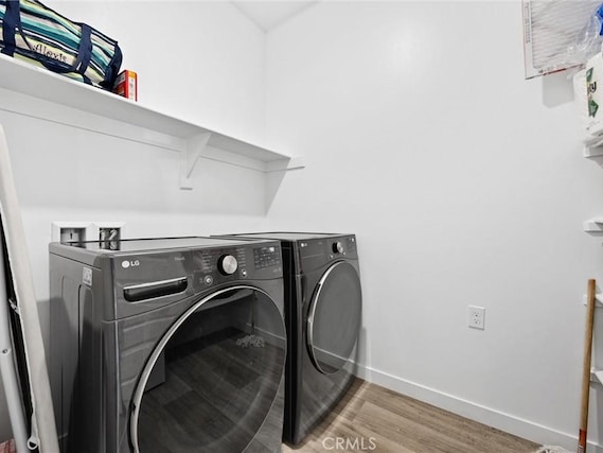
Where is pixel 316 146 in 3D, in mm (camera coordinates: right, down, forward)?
(104, -570, 2016)

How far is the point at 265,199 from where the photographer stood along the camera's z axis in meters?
2.31

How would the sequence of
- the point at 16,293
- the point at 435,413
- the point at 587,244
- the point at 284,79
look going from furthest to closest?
the point at 284,79 > the point at 435,413 > the point at 587,244 > the point at 16,293

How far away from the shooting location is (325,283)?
1411 millimetres

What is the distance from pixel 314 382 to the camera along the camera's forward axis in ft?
4.39

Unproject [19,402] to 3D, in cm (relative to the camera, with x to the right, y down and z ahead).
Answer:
(-78, 49, 76)

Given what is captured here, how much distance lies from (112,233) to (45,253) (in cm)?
27

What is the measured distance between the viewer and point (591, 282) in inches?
47.1

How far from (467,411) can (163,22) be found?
272 centimetres

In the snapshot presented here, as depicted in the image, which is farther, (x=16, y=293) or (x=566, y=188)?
(x=566, y=188)

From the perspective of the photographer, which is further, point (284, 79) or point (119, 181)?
point (284, 79)

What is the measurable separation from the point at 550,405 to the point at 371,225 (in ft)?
3.88

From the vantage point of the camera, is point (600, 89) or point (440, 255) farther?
point (440, 255)

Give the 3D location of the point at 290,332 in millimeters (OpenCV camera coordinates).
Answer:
(-50, 483, 1281)

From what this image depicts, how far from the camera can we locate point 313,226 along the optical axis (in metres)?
2.04

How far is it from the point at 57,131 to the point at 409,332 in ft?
6.69

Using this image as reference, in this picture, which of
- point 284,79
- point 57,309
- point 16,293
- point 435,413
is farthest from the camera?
point 284,79

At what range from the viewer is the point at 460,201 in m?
1.53

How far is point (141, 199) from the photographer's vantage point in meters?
1.50

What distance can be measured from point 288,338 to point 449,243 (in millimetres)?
1003

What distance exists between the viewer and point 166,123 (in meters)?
1.44

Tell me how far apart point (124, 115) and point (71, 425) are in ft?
4.08

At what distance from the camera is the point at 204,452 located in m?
0.87
